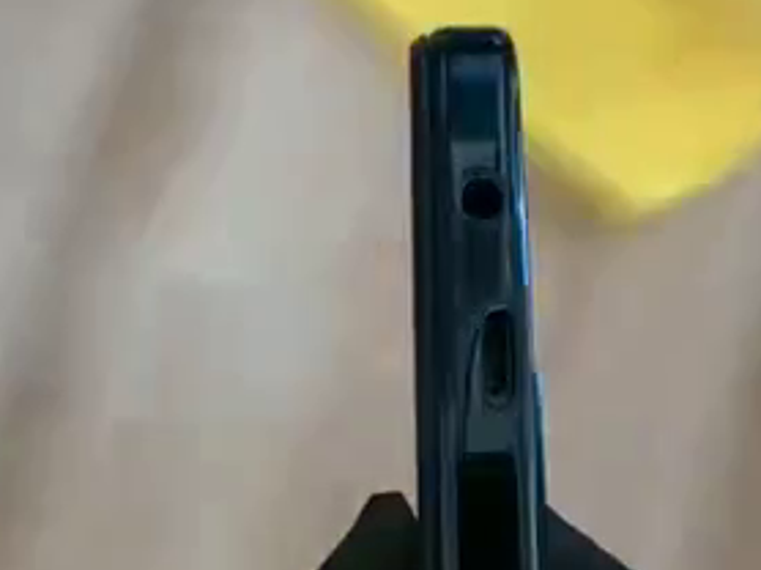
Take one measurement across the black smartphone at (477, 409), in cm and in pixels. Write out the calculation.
True size ≈ 1.1 cm
Opposite edges: (417, 409), (540, 409)
Size in the image = 540 - 417 = 123 px
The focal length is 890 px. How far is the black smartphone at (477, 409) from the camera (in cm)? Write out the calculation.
Distance = focal length × true size / size in the image = 890 × 1.1 / 123 = 8.0 cm
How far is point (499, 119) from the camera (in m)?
0.084
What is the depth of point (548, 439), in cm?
33.4
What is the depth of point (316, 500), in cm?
32.1
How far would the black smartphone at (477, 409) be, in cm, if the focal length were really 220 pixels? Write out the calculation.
Distance = focal length × true size / size in the image = 220 × 1.1 / 123 = 2.0 cm
